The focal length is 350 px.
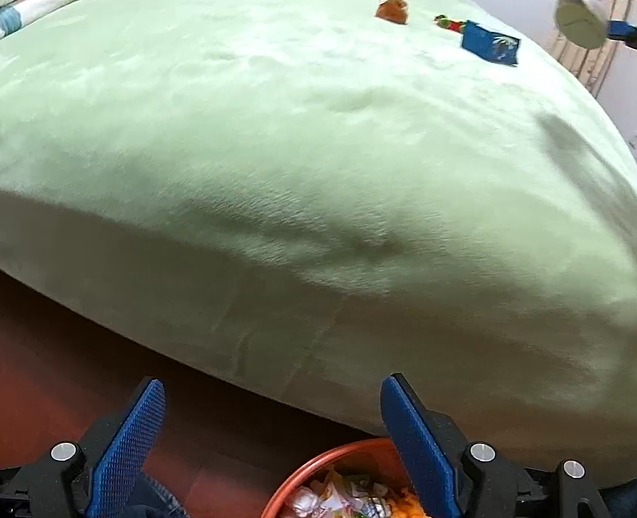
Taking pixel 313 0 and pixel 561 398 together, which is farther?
pixel 313 0

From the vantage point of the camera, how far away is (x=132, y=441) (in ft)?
0.24

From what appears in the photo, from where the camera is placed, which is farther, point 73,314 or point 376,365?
point 73,314

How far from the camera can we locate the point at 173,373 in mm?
545

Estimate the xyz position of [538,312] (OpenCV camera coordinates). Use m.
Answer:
(0.118, 0.025, 0.160)

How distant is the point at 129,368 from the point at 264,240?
515mm

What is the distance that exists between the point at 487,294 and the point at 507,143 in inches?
4.37

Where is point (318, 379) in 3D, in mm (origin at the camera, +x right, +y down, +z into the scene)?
(1, 90, 255)

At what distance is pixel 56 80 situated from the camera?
22.3cm

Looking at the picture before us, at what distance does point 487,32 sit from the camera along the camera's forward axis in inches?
14.17

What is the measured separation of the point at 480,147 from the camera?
7.55 inches

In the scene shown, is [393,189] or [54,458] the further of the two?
[393,189]

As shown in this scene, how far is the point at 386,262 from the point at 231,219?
0.08 meters

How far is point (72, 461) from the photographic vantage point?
0.06 metres

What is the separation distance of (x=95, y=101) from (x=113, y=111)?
0.03m

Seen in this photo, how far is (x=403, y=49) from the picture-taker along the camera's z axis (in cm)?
31.7

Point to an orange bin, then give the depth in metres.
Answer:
(273, 509), 0.245 metres

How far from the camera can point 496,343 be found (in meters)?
0.18
